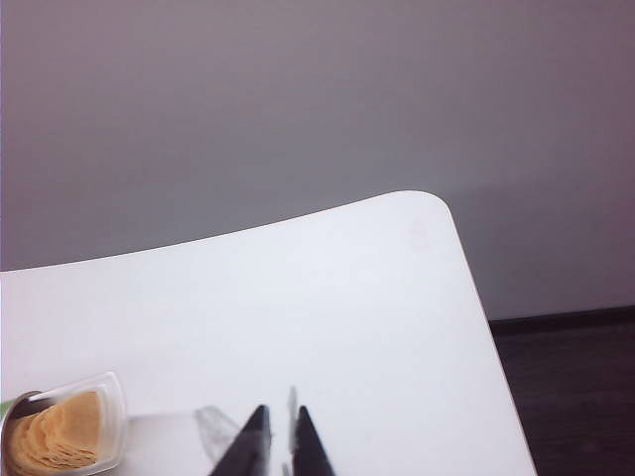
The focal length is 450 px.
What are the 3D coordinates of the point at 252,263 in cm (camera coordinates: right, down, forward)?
(-7.1, 2.7, 45.5)

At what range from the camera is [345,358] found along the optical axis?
13.53 inches

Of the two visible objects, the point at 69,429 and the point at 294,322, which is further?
the point at 294,322

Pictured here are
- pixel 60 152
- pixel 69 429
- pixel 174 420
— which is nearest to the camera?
pixel 69 429

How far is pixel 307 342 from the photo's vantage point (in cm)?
36.4

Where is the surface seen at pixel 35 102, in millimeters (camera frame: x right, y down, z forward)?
(-485, -226, 762)

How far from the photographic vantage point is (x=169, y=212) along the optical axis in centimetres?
91.8

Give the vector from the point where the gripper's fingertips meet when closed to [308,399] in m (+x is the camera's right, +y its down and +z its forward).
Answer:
(-0.002, 0.079, 0.228)

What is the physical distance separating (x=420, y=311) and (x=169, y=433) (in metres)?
0.21

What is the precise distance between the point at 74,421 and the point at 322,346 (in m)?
0.18

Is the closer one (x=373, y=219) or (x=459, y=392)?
(x=459, y=392)

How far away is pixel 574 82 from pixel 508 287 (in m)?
0.50

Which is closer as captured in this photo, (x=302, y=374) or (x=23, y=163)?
(x=302, y=374)

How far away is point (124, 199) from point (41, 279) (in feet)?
1.34

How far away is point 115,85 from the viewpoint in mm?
738

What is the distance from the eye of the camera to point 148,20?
0.67 m

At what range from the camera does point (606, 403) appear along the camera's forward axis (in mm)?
1039

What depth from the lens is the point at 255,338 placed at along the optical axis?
14.93 inches

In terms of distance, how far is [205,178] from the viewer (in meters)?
0.86

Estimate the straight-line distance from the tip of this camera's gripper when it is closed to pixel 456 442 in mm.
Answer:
223

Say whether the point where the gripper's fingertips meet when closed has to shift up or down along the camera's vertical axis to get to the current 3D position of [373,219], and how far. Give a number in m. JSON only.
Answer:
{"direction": "up", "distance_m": 0.055}

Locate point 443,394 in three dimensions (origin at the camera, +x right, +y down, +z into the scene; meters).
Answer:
(0.081, 0.106, 0.305)

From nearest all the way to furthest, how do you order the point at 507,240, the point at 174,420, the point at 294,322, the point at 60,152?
the point at 174,420, the point at 294,322, the point at 60,152, the point at 507,240

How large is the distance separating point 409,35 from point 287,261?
1.408 feet

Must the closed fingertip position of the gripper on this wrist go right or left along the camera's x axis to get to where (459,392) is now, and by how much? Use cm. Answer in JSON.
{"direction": "right", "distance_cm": 10.0}

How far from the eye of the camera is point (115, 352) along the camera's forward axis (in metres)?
0.40

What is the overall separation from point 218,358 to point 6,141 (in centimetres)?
71.2
